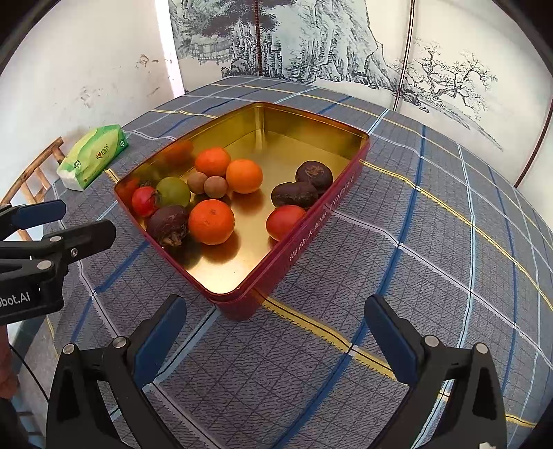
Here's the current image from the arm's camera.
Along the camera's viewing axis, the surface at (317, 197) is 18.4 cm out.
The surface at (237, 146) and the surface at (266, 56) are 58.6 cm apart.
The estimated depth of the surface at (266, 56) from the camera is 55.8 cm.
